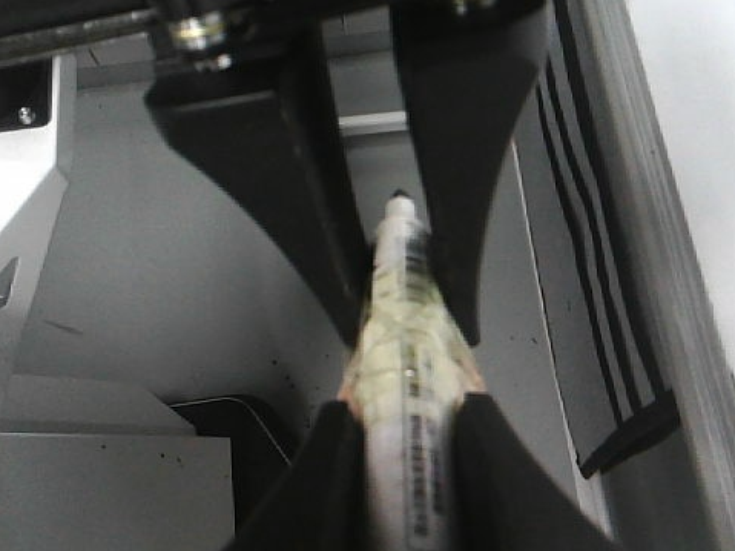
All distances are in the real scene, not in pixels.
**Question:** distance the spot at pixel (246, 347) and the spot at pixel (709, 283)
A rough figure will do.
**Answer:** About 988 mm

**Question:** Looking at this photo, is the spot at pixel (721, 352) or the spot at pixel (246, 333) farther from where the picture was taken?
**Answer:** The spot at pixel (246, 333)

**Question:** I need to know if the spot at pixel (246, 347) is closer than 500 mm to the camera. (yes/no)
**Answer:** No

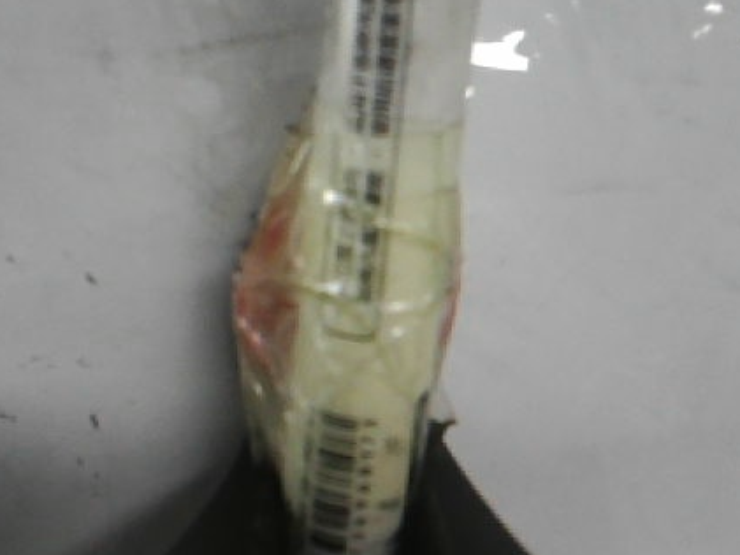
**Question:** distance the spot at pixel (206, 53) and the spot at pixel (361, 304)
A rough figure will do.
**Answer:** About 40 mm

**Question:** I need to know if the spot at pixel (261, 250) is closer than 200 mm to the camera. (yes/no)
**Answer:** Yes

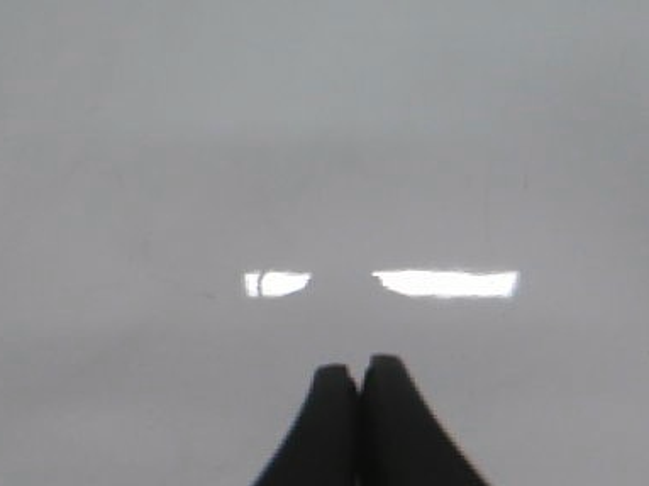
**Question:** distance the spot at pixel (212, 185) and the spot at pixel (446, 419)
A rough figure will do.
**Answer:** About 122 mm

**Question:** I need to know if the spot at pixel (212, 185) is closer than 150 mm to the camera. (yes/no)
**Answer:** No

